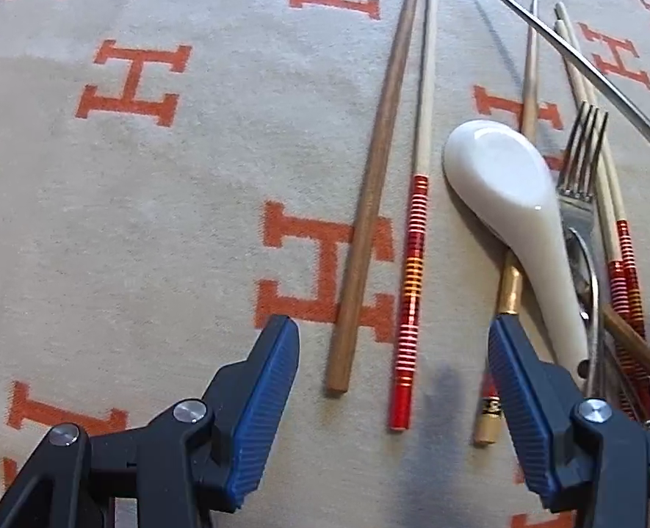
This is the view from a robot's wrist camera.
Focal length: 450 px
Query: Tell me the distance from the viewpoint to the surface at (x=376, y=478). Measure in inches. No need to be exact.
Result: 5 in
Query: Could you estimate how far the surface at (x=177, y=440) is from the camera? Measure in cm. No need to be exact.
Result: 8 cm
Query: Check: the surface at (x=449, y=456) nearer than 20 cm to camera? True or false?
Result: true
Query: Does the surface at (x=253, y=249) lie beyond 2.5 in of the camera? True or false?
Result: true
